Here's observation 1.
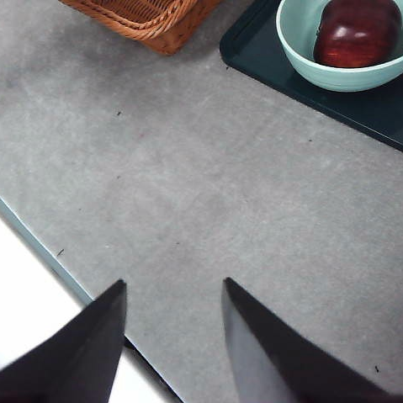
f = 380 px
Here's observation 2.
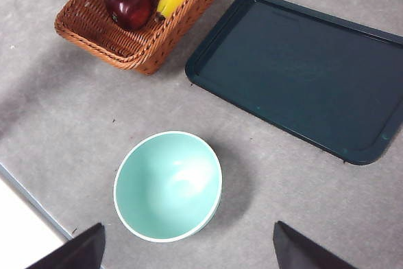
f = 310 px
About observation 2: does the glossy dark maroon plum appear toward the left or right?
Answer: left
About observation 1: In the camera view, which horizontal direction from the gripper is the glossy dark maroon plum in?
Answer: right
